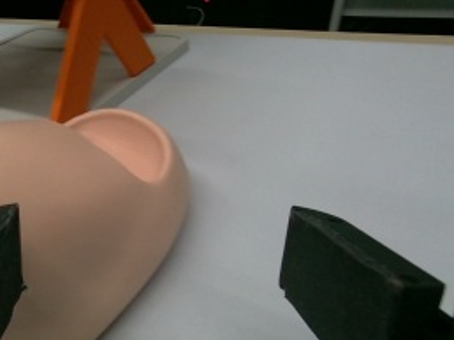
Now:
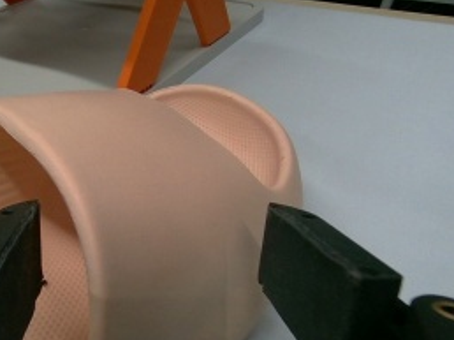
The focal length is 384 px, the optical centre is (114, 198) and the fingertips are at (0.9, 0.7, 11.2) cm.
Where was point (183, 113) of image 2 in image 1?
[90, 134]
